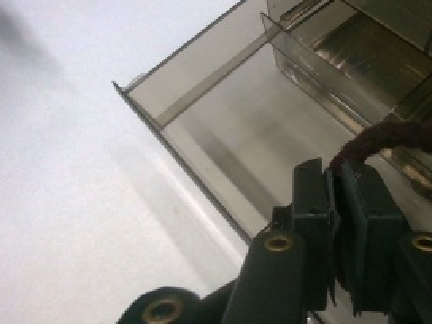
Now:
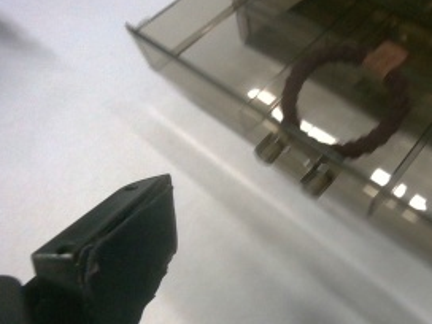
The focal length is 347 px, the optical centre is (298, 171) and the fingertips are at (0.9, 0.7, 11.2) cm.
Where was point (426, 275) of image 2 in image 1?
out of view
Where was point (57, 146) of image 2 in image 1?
[49, 201]
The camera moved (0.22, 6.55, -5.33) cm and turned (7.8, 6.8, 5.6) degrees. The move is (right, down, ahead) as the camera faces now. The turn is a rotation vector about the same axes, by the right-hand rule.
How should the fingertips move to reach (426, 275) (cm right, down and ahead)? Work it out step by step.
Match in image 1: out of view, so can't triangulate
Estimated depth ~ 16.2 cm
Right of the camera = (x - centre x) * depth / focal length = (426 - 298) * 16.2 / 347 = 6.0 cm
Down from the camera = (y - centre y) * depth / focal length = (275 - 171) * 16.2 / 347 = 4.9 cm
Offset = (right, down, depth) - fingertips = (6.0, 4.9, 16.2) - (0.9, 0.7, 11.2) = (5.1, 4.2, 5.0) cm
Between the fingers? no
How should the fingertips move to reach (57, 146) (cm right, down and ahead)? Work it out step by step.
Match in image 1: (49, 201)
Lens distortion: small
Corrected for the turn = (49, 201) rotated by (-7.8, -6.8, -5.6) degrees = (-21, 285)
Shift in y = 285 - 146 = 139 px
Pixels from centre = 285 - 171 = 114 px
Depth = (focal length * move down - pixels from centre * move ahead) / shift = (347 * 6.55 - 114 * (-5.33)) / 139 = (2272.85 - (-607.62)) / 139 = 2880.47 / 139 = 20.7 cm
Right of the camera = (x - centre x) * depth / focal length = (57 - 298) * 20.7 / 347 = -14.4 cm
Down from the camera = (y - centre y) * depth / focal length = (146 - 171) * 20.7 / 347 = -1.5 cm
Offset = (right, down, depth) - fingertips = (-14.4, -1.5, 20.7) - (0.9, 0.7, 11.2) = (-15.3, -2.2, 9.5) cm
Between the fingers? no
